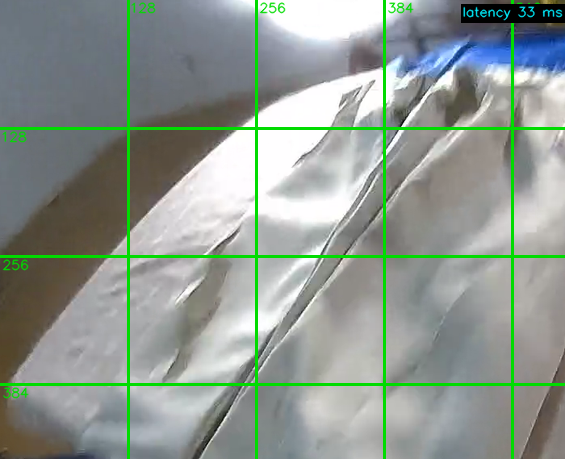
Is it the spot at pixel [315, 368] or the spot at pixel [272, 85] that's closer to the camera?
the spot at pixel [315, 368]
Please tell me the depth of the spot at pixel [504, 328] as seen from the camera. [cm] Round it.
20 centimetres
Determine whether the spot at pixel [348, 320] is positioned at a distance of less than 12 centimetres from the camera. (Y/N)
N
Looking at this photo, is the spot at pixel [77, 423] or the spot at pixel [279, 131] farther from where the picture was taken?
the spot at pixel [279, 131]
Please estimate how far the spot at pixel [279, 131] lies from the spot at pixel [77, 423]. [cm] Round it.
42 centimetres
